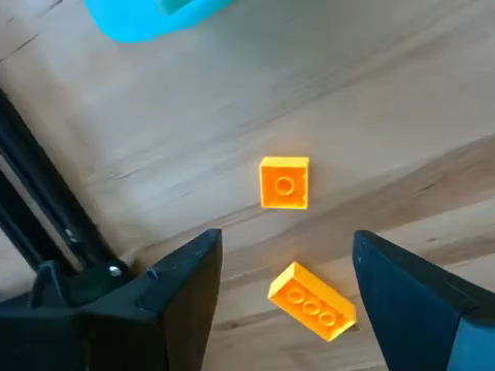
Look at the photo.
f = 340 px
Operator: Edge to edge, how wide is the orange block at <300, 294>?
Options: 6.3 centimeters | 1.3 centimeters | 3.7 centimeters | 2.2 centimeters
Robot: 3.7 centimeters
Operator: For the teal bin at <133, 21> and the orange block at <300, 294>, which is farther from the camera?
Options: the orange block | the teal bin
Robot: the orange block
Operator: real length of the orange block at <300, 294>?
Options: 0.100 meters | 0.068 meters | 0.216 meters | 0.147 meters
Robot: 0.068 meters
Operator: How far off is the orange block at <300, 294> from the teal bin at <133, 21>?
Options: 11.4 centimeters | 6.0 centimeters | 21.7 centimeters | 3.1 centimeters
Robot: 21.7 centimeters
